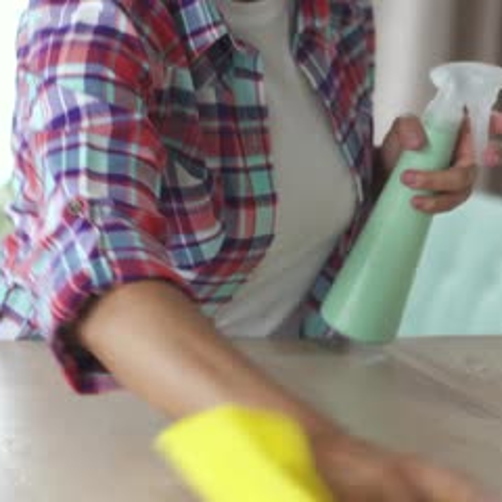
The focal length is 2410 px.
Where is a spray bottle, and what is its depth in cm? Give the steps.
Location: (396, 214)
Opposite edges: (346, 335), (482, 63)
Span in the image = √((482 − 346)² + (335 − 63)²) = 304 px
Actual span ≈ 27.0 cm
Distance = focal length × actual span / span in the image = 2410 × 27.0 / 304 = 214.0 cm
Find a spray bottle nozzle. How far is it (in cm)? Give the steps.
Location: (467, 97)
Opposite edges: (473, 63), (475, 160)
Span in the image = √((475 − 473)² + (160 − 63)²) = 97 px
Actual span ≈ 8.4 cm
Distance = focal length × actual span / span in the image = 2410 × 8.4 / 97 = 208.7 cm
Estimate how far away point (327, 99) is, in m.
2.30
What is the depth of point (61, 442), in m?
1.84
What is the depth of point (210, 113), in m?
2.17
